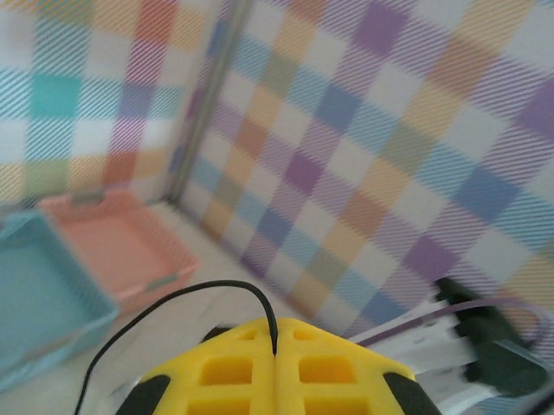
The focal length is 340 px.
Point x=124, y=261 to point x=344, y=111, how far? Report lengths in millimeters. 595 millimeters
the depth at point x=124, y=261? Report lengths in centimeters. 75.5 centimeters
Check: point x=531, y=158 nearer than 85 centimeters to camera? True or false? true
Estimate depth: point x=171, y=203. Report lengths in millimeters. 1064 millimeters
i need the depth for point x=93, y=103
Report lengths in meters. 0.684 meters
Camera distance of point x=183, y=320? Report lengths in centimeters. 69.9 centimeters
